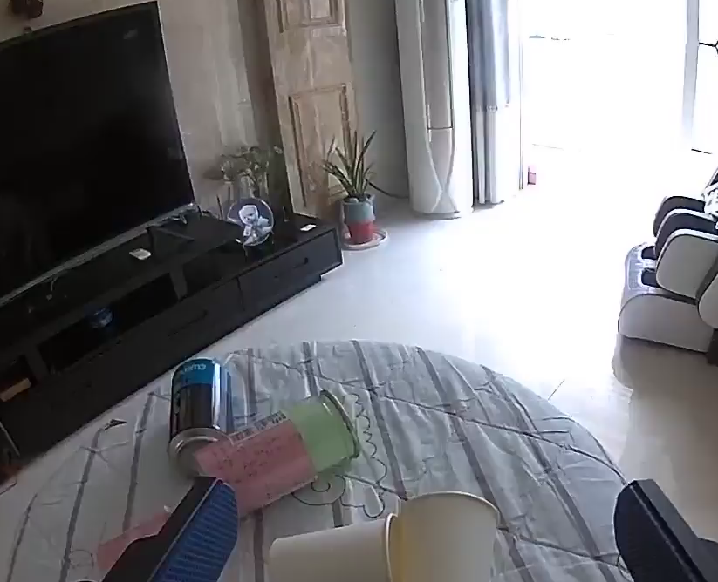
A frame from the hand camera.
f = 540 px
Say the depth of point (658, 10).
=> about 2.36m
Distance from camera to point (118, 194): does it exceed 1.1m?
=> yep
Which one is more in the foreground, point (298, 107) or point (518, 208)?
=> point (298, 107)
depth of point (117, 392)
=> about 1.71m
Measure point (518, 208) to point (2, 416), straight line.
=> about 2.62m
